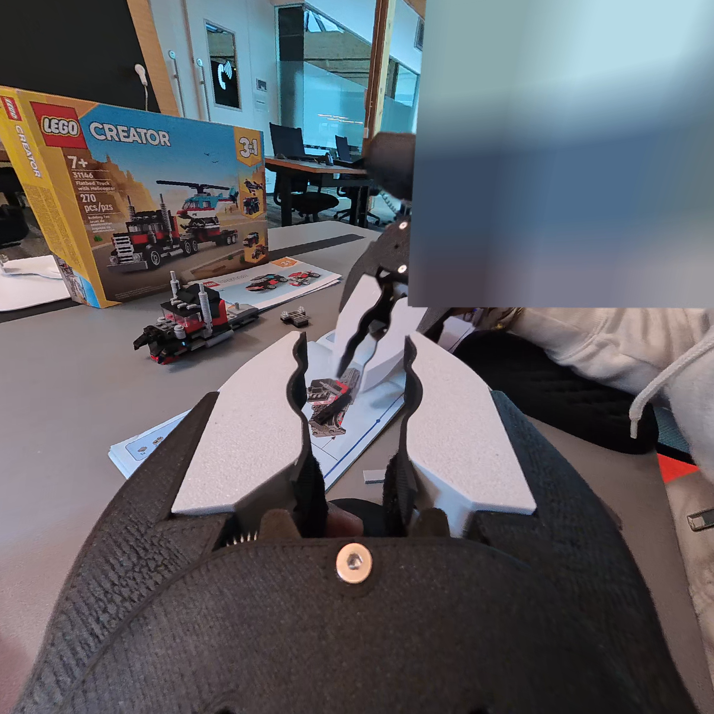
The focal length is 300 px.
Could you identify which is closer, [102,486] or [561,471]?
[561,471]

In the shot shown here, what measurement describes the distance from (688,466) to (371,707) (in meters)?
0.371

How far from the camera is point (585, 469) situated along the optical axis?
9.11 inches

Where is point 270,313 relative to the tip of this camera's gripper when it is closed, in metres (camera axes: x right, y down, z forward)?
(-0.110, -0.046, 0.239)

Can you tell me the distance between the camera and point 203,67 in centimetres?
378.7

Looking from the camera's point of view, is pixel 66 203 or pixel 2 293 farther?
pixel 2 293

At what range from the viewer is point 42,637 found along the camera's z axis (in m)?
0.123

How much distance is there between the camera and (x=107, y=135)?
0.950 feet

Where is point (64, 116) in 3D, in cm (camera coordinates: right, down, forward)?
(-25.5, -21.0, 26.2)

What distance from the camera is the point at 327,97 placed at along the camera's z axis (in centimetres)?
480.7

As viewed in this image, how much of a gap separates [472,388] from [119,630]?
0.297 ft

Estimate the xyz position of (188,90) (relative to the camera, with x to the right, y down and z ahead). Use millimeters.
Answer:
(-2105, -3331, 3739)

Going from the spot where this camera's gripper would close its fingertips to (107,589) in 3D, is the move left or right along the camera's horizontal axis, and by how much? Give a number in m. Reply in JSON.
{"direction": "left", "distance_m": 0.041}

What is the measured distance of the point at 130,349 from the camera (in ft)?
0.948

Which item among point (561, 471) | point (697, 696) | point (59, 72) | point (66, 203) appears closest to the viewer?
point (561, 471)

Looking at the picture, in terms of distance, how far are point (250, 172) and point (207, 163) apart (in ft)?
0.228

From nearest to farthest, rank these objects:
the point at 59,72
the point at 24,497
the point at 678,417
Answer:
the point at 24,497 → the point at 678,417 → the point at 59,72

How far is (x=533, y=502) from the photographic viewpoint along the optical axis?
0.204 ft

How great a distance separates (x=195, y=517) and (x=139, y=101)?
1.772 ft

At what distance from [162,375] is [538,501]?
0.290 m

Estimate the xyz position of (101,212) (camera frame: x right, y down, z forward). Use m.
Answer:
(-0.262, -0.149, 0.308)

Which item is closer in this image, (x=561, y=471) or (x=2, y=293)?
(x=561, y=471)

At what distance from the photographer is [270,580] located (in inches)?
1.86

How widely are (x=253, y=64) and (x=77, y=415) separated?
19.550 feet

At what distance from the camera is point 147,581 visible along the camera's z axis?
5.1cm

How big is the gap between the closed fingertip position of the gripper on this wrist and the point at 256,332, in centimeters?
22.8

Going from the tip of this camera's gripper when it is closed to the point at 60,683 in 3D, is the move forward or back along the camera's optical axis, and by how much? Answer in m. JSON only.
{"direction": "back", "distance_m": 0.103}
